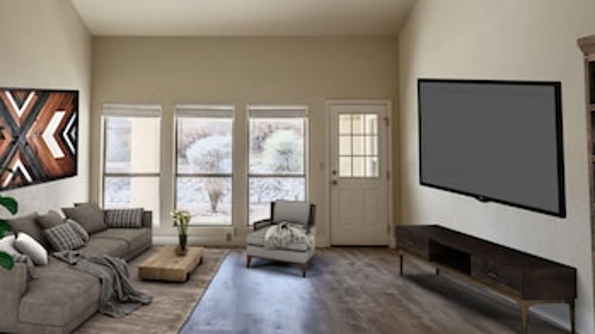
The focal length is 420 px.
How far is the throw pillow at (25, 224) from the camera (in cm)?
411.7
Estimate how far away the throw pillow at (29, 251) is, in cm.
346.9
